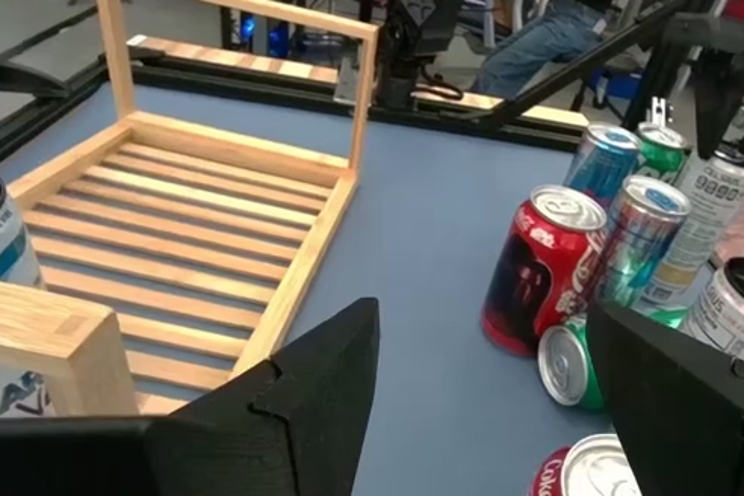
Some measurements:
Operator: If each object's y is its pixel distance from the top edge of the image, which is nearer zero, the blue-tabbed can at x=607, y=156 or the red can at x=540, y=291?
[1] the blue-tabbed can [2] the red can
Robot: 1
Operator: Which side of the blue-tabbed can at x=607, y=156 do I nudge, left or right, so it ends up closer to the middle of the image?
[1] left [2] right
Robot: 2
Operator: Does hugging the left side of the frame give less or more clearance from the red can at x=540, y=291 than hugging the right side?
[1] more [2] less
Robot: 1
